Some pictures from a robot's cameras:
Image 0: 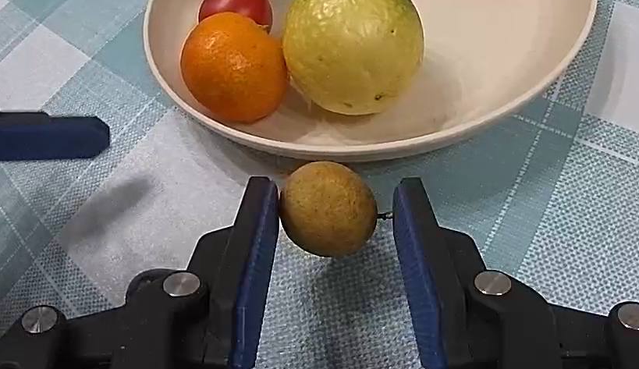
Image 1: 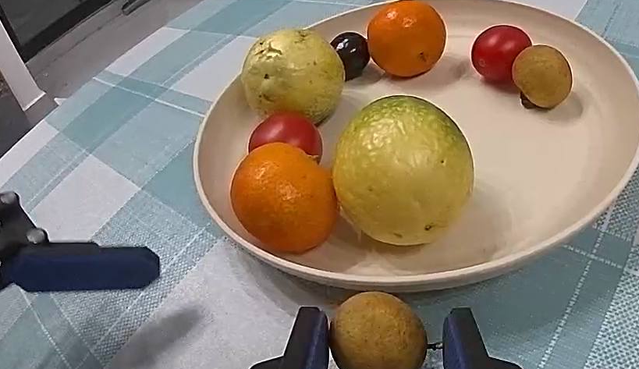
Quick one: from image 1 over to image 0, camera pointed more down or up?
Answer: down
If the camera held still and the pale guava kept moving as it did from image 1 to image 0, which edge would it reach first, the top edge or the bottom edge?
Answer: the top edge
